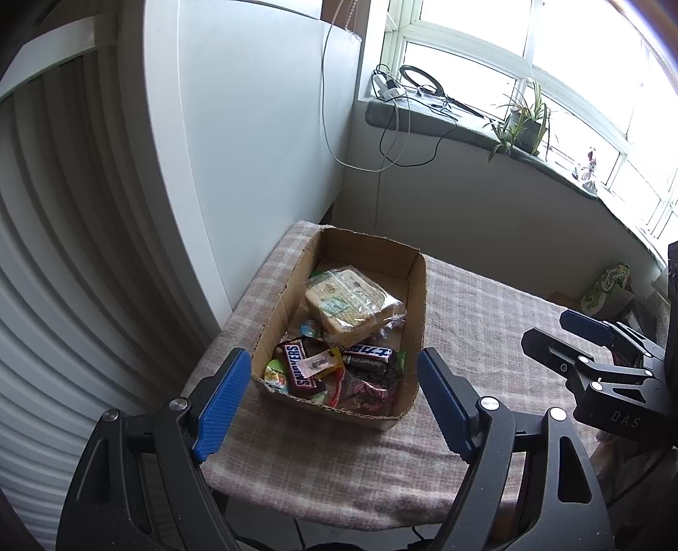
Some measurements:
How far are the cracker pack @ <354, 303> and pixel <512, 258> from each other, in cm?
79

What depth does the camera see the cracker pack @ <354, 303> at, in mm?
301

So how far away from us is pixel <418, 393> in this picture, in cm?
29

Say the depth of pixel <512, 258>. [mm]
778

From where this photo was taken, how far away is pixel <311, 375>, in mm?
271

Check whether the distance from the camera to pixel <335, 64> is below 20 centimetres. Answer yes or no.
No

